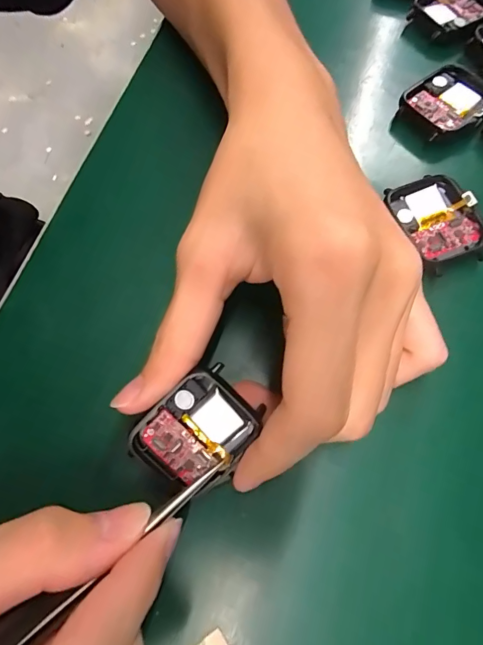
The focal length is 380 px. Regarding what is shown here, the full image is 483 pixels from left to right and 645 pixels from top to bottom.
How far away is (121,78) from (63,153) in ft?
1.249

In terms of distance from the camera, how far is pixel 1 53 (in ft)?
3.958

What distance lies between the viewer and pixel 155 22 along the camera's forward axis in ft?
4.278

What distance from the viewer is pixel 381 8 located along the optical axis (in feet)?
0.779

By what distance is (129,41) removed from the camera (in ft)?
4.241

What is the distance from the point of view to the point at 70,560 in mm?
109

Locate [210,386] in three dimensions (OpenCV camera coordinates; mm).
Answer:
(-11, 22, 139)

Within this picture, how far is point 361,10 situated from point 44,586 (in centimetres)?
33.5

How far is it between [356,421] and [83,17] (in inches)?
68.73

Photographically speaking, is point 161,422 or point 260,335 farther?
point 260,335

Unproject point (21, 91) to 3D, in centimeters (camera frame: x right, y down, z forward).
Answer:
(-71.5, -75.9, 118.6)

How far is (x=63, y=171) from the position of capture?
1145 millimetres

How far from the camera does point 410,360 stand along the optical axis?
5.74 inches

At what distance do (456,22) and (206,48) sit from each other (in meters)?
0.156

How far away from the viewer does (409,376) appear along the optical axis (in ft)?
0.488

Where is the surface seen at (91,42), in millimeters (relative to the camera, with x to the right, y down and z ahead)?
(-532, -1005, 1289)

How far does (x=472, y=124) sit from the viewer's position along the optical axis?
189 mm

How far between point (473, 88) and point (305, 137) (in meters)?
0.129

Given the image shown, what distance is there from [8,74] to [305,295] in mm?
1600
